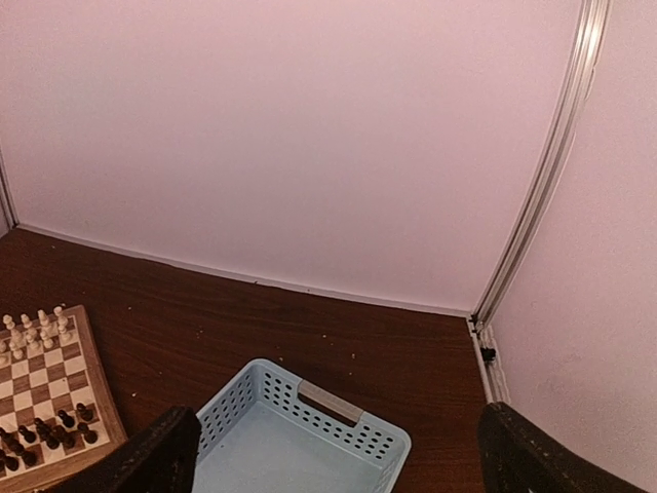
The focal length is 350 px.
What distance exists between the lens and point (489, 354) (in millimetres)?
594

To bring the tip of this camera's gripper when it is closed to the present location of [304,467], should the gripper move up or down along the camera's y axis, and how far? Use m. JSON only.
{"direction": "down", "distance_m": 0.214}

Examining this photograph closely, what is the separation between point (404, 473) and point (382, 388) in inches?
5.44

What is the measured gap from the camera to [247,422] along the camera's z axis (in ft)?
1.31

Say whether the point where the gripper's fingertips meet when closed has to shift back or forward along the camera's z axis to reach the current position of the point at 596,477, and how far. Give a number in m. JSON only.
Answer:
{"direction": "back", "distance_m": 0.046}

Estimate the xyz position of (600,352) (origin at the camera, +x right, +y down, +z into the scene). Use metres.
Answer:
(0.330, 0.135, 0.329)

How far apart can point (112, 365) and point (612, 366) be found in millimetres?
669

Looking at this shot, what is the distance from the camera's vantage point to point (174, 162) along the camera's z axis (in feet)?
1.87

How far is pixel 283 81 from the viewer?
0.49 meters

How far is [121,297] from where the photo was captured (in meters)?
0.54

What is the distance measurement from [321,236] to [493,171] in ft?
1.04

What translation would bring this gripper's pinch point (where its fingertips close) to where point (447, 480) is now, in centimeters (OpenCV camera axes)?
(14.4, 24.8, 26.7)

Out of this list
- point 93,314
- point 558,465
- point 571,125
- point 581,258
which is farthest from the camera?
point 93,314

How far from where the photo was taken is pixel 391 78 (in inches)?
18.58

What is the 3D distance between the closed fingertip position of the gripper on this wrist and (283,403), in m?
0.35

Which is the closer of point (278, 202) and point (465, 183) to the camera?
point (465, 183)

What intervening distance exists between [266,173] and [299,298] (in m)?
0.23

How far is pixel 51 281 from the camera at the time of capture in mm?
528

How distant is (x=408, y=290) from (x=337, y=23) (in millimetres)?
489

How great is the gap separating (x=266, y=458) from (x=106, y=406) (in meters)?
0.21

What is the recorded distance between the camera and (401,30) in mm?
433

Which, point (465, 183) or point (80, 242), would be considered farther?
point (80, 242)

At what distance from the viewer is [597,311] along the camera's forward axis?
35.0cm

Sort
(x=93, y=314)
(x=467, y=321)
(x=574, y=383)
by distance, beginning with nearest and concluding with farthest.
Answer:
(x=574, y=383) < (x=93, y=314) < (x=467, y=321)

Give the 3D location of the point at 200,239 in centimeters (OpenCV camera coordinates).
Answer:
(-25.8, -0.7, 64.6)

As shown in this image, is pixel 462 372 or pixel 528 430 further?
pixel 462 372

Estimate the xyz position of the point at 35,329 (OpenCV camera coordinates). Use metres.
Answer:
(-0.472, 0.136, 0.399)
